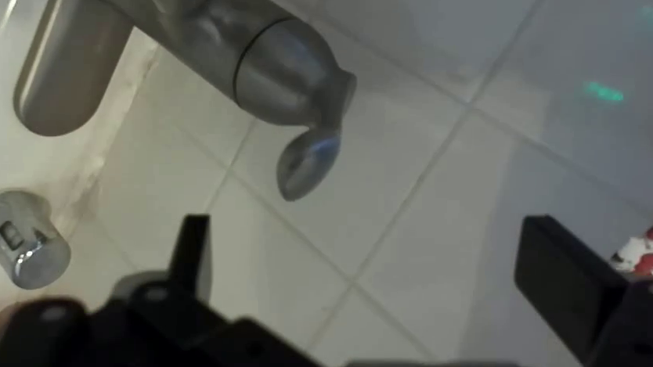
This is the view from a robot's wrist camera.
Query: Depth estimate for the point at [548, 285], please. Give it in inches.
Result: 6.0
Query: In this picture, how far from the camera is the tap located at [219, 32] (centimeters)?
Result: 26.1
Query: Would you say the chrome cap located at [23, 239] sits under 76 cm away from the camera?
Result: Yes.
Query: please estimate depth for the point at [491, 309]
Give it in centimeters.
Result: 28.6
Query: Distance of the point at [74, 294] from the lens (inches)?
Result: 18.1
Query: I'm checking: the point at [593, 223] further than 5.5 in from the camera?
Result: Yes.
